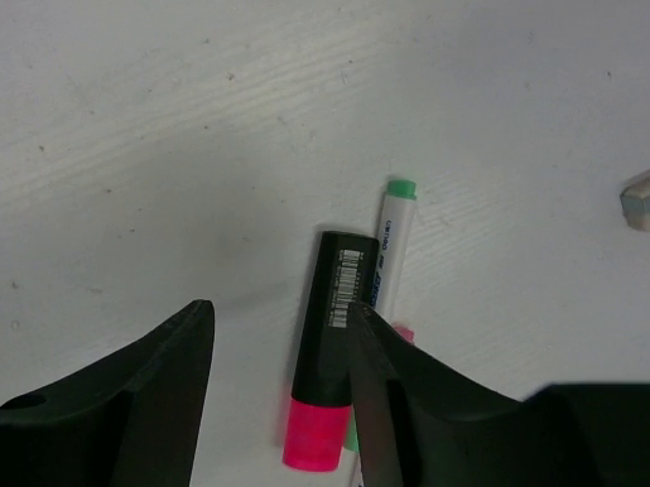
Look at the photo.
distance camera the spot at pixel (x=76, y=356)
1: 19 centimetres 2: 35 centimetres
1
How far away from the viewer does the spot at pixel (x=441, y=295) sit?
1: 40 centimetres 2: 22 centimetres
2
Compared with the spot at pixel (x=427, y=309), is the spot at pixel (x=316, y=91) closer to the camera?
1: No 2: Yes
2
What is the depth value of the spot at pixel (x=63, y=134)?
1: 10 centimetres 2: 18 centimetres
2
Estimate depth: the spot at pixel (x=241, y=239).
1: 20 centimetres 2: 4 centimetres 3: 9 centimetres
1
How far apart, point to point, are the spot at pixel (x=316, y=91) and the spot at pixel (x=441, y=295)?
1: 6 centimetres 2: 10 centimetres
2
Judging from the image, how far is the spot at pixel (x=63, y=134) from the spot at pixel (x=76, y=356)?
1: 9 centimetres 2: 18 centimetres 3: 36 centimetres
1
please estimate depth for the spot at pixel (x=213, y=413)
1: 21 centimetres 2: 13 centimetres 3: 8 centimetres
1
